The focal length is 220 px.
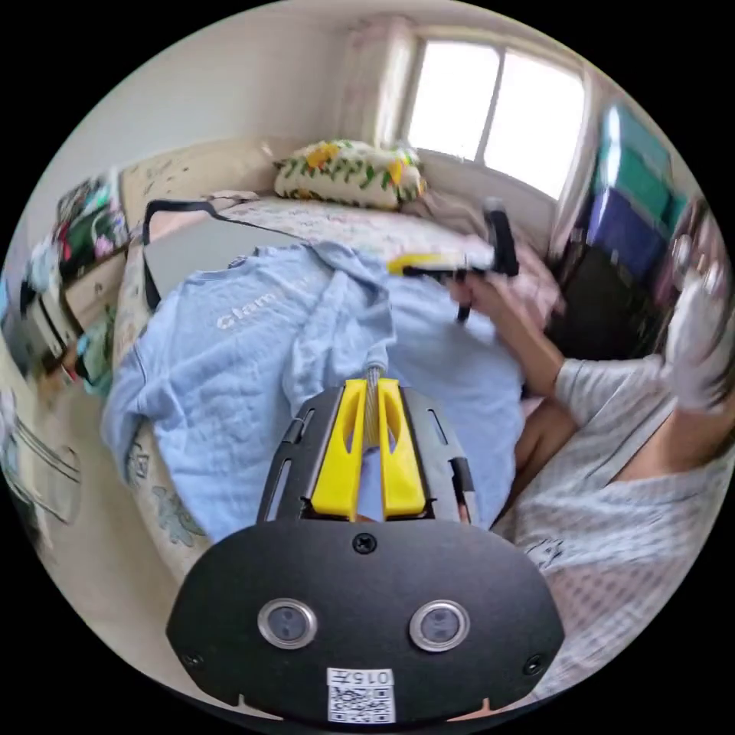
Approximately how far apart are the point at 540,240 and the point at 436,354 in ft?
5.385

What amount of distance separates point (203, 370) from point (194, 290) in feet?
0.961

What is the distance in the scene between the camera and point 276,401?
262mm

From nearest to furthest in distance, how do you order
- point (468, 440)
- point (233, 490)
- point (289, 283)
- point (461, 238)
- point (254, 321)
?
point (233, 490)
point (468, 440)
point (254, 321)
point (289, 283)
point (461, 238)

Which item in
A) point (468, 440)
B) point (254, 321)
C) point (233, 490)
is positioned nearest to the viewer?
point (233, 490)

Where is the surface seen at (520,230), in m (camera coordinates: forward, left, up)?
(1.108, -1.080, 1.037)

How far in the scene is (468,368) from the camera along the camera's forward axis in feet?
1.189

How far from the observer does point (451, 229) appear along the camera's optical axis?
1.279m

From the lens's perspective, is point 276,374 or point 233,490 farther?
point 276,374

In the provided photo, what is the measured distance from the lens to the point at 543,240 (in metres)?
1.085

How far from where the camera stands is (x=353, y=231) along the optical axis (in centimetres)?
81.5

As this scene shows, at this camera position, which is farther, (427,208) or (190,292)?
(427,208)

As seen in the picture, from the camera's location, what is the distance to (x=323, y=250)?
56.0 centimetres

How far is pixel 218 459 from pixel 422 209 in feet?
5.997

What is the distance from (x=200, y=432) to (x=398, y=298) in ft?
1.482

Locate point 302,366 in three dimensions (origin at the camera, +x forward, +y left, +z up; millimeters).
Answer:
(280, 91, 11)

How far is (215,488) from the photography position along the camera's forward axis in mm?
181

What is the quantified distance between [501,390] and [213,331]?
53.3 centimetres

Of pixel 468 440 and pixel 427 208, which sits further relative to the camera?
pixel 427 208

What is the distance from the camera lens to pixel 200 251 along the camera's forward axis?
1.883 ft

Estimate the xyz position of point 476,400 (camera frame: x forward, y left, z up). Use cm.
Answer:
(32.2, -17.2, -4.1)

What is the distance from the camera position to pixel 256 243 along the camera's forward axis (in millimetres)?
619

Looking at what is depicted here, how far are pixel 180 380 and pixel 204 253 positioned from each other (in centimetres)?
64.5
